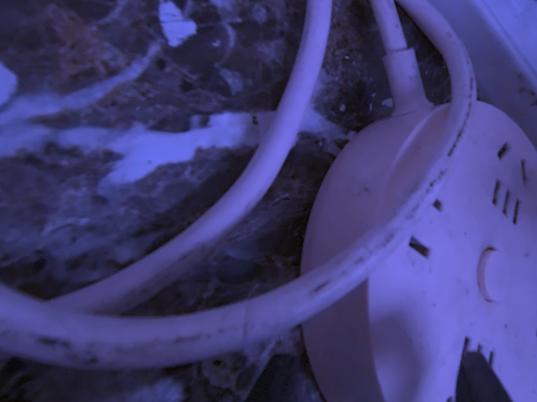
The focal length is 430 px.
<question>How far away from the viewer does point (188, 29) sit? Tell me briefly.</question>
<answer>About 0.109 metres.</answer>
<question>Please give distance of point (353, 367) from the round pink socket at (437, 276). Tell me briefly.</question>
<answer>Somewhere around 0.029 metres.</answer>
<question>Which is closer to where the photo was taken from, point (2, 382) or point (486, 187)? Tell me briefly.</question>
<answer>I'd say point (2, 382).</answer>
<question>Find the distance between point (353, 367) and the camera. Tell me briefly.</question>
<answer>Maybe 0.104 metres.</answer>
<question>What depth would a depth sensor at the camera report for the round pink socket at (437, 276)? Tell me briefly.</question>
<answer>Close to 0.108 metres.</answer>
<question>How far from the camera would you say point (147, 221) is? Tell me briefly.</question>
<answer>It's 0.105 metres away.</answer>
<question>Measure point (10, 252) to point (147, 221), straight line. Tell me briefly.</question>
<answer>They're about 0.023 metres apart.</answer>
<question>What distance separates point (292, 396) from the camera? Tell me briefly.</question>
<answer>0.096 metres.</answer>
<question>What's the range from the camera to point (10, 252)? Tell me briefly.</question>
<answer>The depth is 0.094 metres.</answer>
